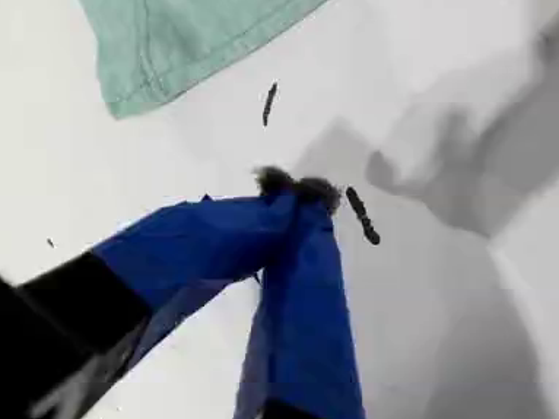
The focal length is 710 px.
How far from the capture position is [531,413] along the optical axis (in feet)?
0.521

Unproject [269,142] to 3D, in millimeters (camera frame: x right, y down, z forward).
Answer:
(-3, -18, 192)

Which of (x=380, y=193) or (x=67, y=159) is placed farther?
(x=67, y=159)

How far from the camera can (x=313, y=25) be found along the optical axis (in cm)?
18.0

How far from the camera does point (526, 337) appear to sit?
158mm

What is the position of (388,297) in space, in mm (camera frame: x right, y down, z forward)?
(27, 22, 176)

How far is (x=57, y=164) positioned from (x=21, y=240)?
0.036 m

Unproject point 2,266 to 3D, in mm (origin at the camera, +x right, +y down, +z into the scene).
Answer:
(-103, 21, 265)

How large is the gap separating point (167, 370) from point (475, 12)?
0.138 meters

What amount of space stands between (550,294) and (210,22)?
0.113 m

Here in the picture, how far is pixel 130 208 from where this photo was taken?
0.735 feet

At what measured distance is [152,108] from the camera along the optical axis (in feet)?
0.703

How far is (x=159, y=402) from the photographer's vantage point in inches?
8.90

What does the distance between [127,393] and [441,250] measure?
0.400 ft

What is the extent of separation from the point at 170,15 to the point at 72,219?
7.8 centimetres

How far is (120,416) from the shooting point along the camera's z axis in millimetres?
238

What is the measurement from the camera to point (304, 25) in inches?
7.13

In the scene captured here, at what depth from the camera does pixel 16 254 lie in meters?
0.260

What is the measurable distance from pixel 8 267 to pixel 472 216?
177 millimetres

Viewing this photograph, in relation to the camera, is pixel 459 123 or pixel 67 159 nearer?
pixel 459 123
